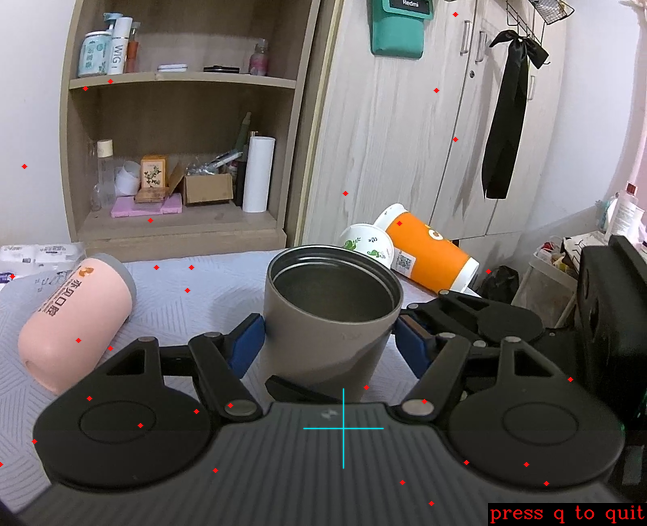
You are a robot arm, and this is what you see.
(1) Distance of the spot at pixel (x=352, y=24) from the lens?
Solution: 46.6 cm.
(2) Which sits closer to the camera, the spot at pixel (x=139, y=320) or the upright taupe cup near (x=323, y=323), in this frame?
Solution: The upright taupe cup near (x=323, y=323).
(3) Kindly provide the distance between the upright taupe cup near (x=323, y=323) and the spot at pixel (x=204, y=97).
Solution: 80.5 cm.
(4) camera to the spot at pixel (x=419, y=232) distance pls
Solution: 36.8 cm.
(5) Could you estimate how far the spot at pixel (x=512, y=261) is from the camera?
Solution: 127.4 cm.
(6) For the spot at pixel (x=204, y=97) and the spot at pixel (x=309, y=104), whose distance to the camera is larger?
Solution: The spot at pixel (x=204, y=97).
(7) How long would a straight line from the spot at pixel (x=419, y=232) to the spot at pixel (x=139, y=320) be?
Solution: 32.8 cm.
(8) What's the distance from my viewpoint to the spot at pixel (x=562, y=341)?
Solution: 12.1 cm.
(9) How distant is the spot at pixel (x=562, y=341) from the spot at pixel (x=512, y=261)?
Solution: 138.6 cm.
